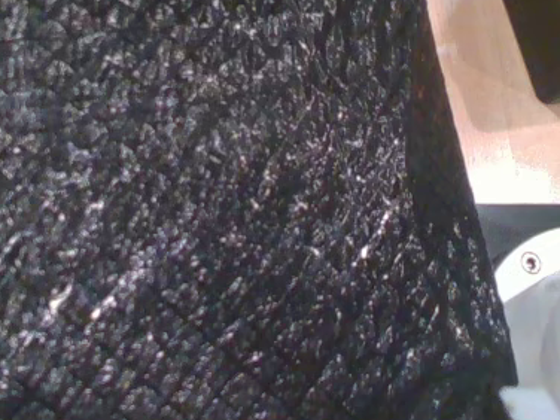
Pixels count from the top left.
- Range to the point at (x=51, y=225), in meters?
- approx. 0.208 meters
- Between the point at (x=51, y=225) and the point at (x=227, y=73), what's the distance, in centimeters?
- approx. 6.3 centimeters
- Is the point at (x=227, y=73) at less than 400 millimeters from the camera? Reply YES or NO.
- YES
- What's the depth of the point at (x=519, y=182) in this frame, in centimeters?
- approx. 37.3 centimeters
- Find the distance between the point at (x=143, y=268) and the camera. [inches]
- approx. 8.4 inches
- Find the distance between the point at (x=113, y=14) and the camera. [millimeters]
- approx. 235 millimeters
